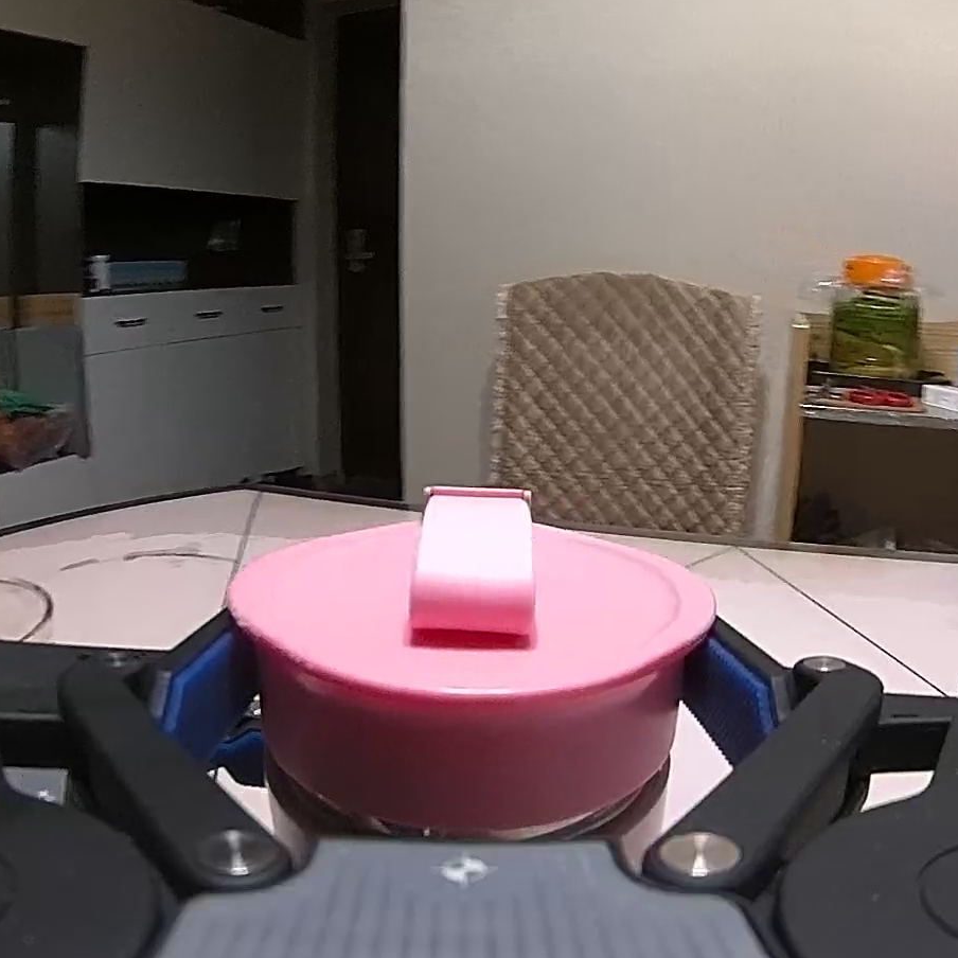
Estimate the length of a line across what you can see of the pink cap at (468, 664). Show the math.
True size ≈ 6.7 cm
Edge pixels: (256, 664), (684, 664)
Apparent size = 684 - 256 = 428 px
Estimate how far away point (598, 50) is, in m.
1.271
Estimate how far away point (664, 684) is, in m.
0.116
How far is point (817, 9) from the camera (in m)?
1.102
